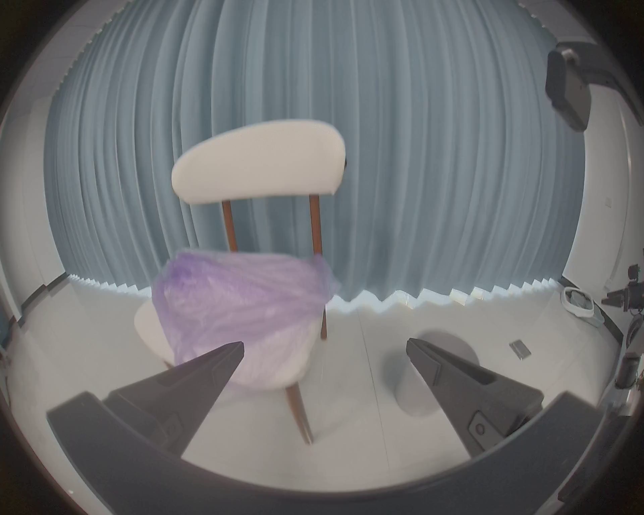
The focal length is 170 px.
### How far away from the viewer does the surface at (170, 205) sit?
27.9 in

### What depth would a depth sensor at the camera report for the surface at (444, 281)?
34.5 in

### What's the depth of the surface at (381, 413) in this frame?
17.0 in

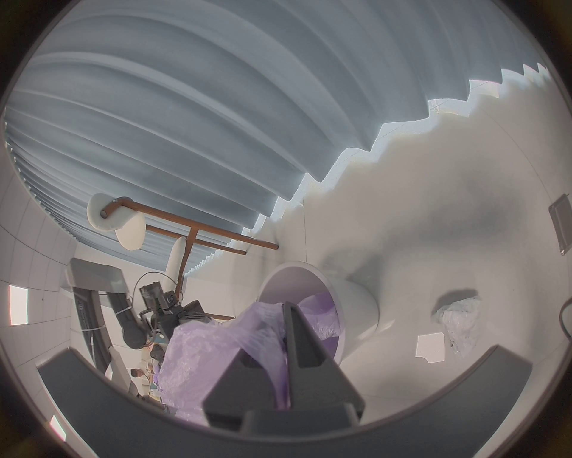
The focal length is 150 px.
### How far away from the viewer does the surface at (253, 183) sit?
28.6 in

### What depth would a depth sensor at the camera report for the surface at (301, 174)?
27.3 in

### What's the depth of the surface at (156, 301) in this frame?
10.4 in

